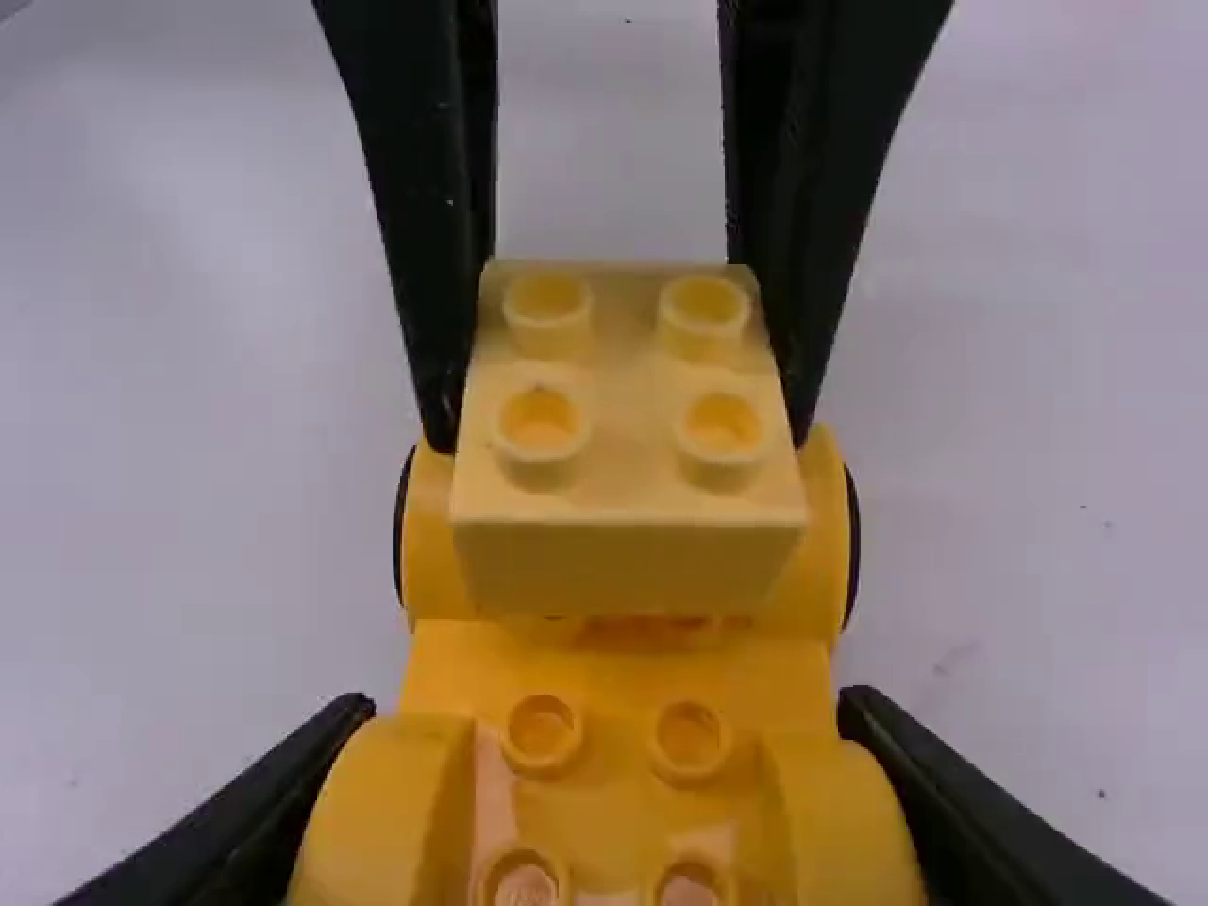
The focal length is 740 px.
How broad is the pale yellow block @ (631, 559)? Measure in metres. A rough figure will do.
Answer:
around 0.03 m
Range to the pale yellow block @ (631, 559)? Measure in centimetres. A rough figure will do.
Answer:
around 7 cm
